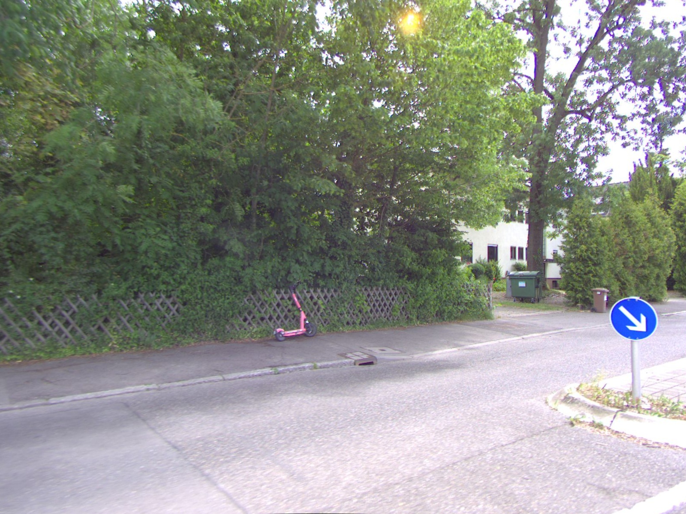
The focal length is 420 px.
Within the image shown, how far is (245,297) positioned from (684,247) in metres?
29.9

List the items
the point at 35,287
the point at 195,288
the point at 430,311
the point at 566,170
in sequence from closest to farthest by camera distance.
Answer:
the point at 35,287, the point at 195,288, the point at 430,311, the point at 566,170

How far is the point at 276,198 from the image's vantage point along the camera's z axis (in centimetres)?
904

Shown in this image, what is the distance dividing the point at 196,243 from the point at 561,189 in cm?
1834

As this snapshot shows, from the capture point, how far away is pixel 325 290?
1018cm

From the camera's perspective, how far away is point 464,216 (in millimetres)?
10633

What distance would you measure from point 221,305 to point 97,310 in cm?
229

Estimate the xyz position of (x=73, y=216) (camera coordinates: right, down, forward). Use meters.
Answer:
(-4.46, -0.64, 6.77)

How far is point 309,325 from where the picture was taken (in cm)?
968

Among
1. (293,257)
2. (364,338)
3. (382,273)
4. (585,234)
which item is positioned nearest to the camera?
(364,338)

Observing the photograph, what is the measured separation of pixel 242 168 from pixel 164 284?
3.82 m

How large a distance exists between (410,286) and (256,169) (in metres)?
5.27

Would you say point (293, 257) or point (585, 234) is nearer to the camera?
point (293, 257)

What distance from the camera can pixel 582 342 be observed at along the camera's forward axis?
30.2 ft

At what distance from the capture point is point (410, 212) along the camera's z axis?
12.8 meters

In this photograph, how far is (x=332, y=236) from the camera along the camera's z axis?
1051 centimetres

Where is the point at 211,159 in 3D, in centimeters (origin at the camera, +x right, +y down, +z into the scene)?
(-263, -185, 828)

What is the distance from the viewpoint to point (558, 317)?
46.1ft

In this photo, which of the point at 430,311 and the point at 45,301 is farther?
the point at 430,311

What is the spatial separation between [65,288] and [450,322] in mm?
9321

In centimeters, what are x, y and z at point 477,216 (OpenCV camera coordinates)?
(333, -96, 1073)

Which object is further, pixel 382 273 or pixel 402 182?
pixel 402 182

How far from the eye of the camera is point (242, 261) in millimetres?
9430
